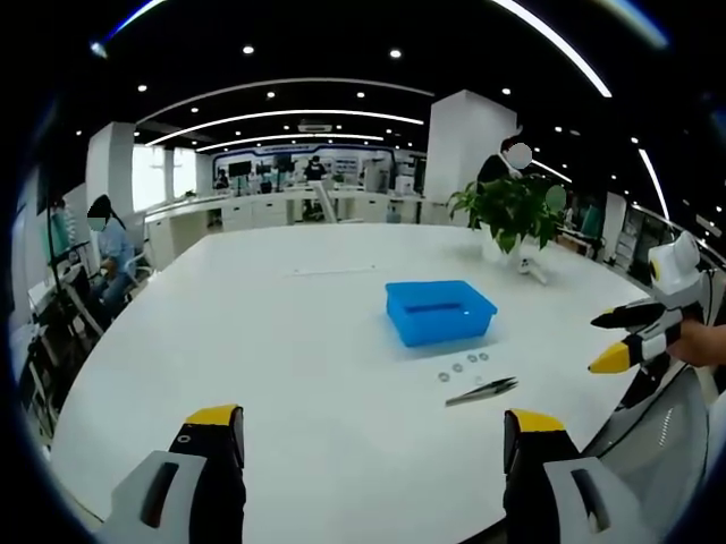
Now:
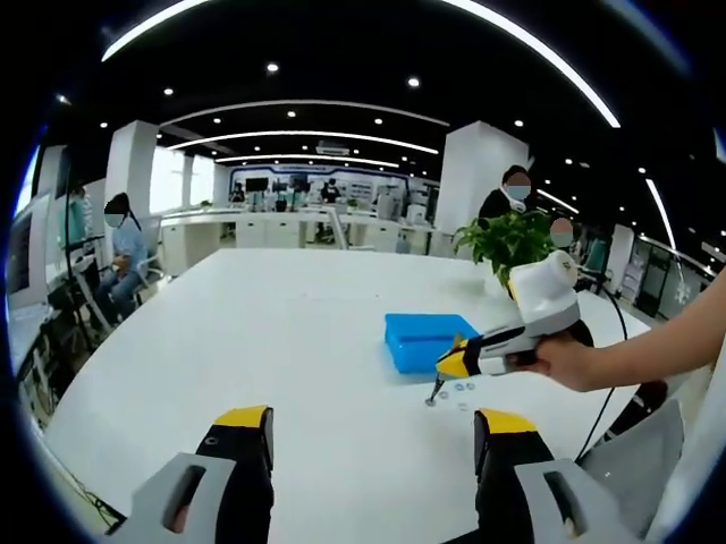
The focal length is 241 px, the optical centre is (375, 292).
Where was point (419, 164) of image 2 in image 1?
[404, 136]
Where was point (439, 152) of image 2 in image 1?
[425, 122]
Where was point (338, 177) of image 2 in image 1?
[322, 154]
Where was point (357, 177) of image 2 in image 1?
[342, 152]
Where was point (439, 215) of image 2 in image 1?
[428, 185]
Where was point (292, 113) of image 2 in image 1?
[271, 94]
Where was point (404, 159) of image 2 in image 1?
[388, 131]
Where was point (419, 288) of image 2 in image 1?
[416, 256]
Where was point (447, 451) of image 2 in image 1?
[468, 431]
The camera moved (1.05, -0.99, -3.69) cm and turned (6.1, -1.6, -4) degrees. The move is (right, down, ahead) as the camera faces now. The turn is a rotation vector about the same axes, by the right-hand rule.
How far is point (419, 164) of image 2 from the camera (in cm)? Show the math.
Match in image 1: (404, 136)
Lens distortion: too large to triangulate
Depth by eye: about 497.1 cm
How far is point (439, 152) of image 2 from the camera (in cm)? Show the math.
Match in image 1: (425, 122)
Lens distortion: too large to triangulate
Depth by eye: about 451.0 cm
